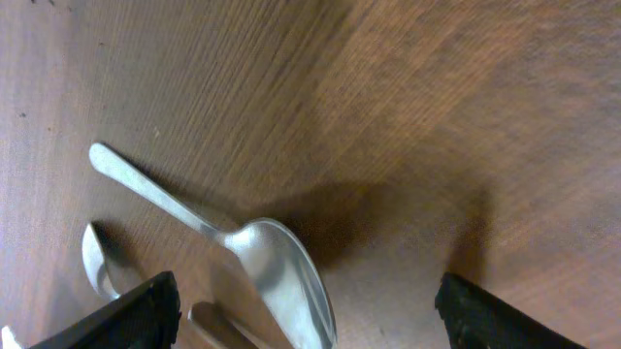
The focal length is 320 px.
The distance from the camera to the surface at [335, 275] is 12.3 cm.
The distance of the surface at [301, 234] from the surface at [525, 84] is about 8.8 cm.
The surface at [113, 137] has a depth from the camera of 18.5 cm.
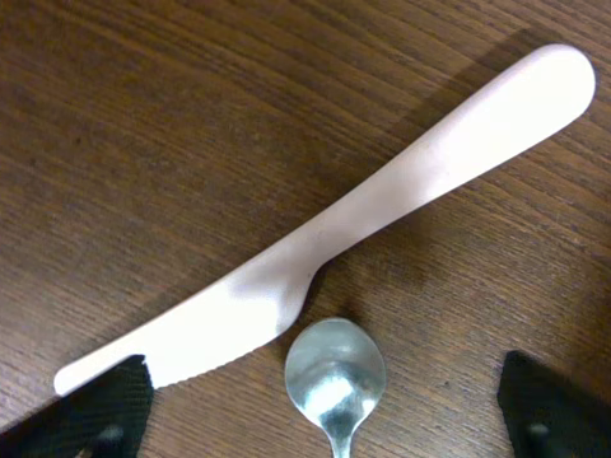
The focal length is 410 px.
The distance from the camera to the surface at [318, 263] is 12.1 cm.
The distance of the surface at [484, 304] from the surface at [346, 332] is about 4.2 cm.
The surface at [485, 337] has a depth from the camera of 11.9 cm.
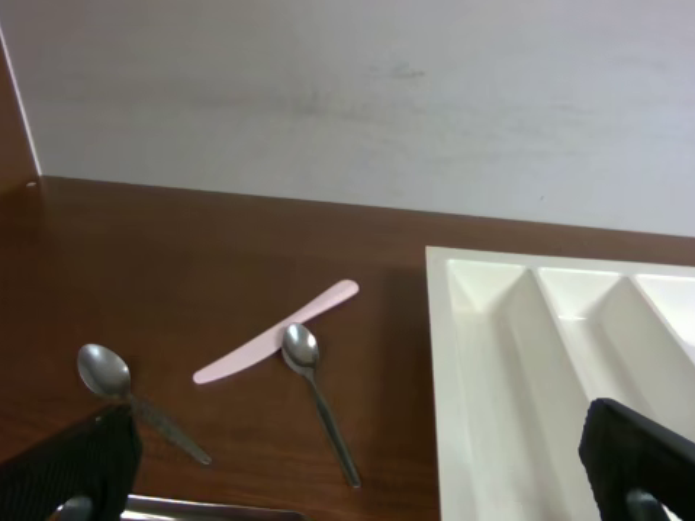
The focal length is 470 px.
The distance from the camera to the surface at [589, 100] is 52.3 cm.
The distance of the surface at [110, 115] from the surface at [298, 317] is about 42.7 cm.
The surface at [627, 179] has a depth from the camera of 55.5 cm.
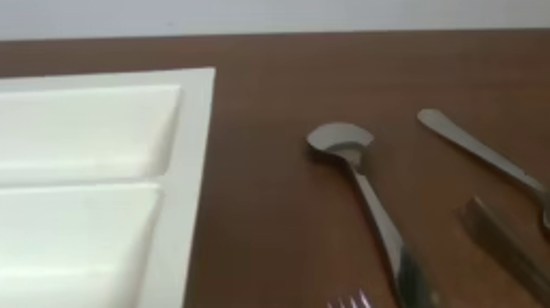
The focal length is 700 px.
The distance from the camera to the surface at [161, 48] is 59.6 cm.
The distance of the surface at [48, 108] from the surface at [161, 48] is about 17.9 cm.
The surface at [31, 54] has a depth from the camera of 60.0 cm.
